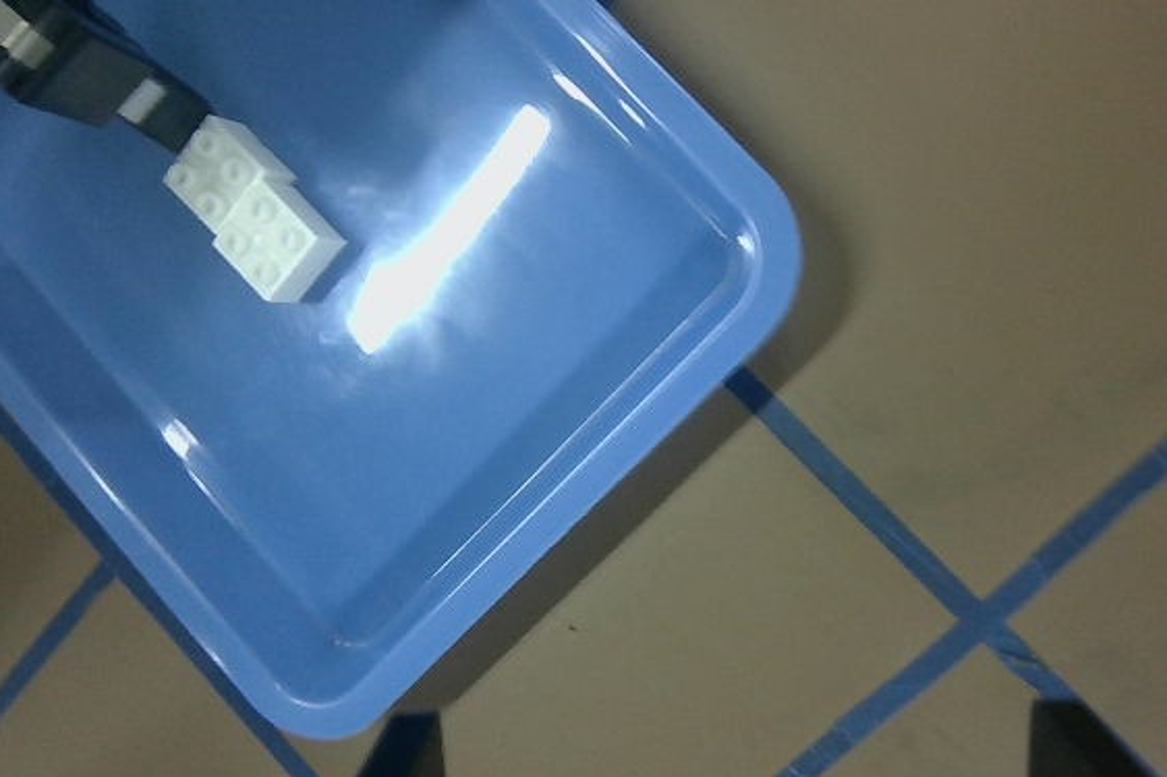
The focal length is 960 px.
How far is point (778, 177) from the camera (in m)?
0.33
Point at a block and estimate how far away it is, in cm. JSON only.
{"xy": [278, 245], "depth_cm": 35.0}
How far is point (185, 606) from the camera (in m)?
0.36
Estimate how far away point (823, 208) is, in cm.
32.3
